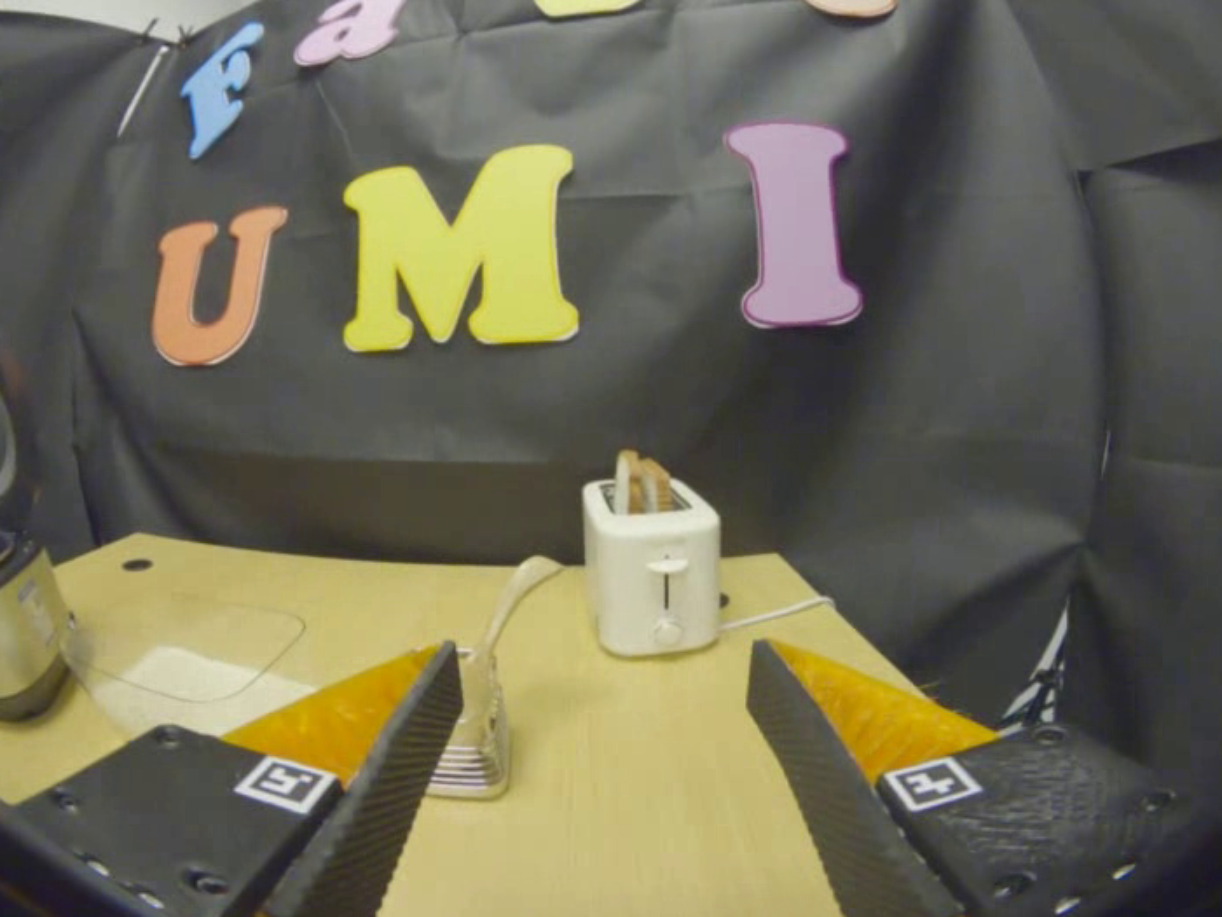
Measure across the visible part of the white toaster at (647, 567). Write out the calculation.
True span ≈ 12.5 cm
Endpoints: (585, 569), (718, 566)
Span in the image = √((718 − 585)² + (569 − 566)²) = 133 px
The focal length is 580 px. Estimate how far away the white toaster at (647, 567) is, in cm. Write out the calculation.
Depth = focal length × true span / span in the image = 580 × 12.5 / 133 = 54.5 cm
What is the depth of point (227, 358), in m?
0.812
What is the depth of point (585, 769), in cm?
36.2
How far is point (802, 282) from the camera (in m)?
0.657
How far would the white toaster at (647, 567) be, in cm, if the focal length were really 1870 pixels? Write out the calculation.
Depth = focal length × true span / span in the image = 1870 × 12.5 / 133 = 175.8 cm
